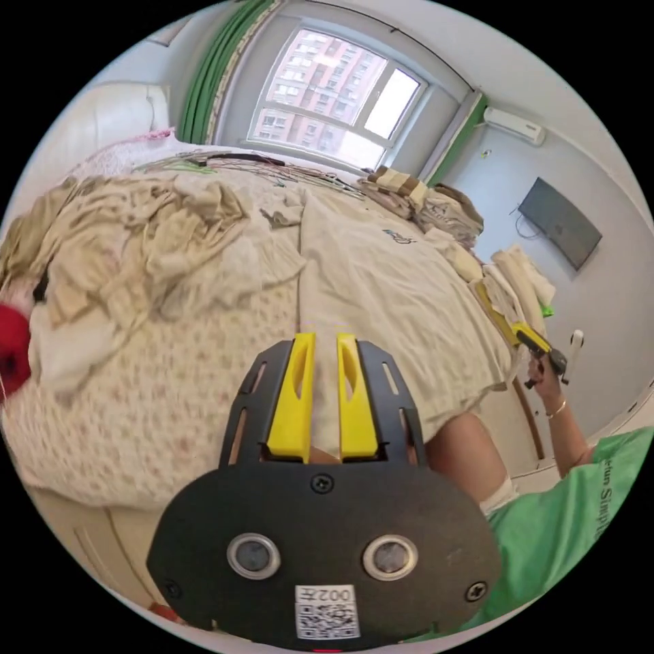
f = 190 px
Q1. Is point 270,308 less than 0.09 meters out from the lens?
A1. nope

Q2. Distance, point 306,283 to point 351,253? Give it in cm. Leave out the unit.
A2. 17.1

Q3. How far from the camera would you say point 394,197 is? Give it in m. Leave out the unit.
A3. 0.833

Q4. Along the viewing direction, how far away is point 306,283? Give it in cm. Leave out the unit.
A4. 28.4

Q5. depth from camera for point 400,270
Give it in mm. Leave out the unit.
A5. 446

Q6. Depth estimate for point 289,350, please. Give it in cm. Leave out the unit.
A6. 10.2

